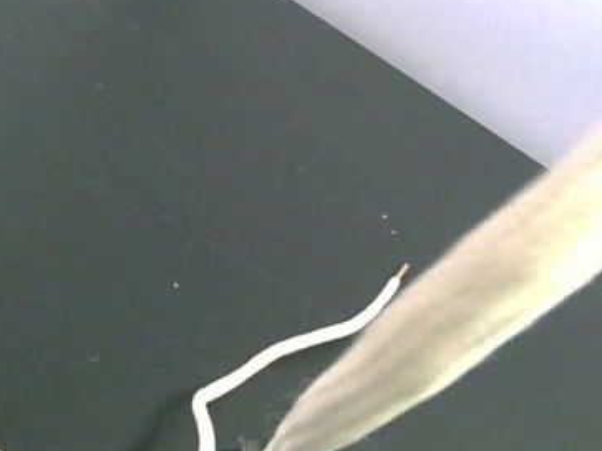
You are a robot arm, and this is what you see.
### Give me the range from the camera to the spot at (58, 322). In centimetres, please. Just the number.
26.2

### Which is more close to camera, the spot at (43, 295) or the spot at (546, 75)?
spot at (43, 295)

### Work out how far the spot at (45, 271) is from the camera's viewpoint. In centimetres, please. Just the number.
27.9

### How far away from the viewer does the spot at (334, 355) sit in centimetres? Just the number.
31.3

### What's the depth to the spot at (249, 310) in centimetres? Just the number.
31.2

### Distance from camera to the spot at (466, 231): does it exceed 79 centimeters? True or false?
false

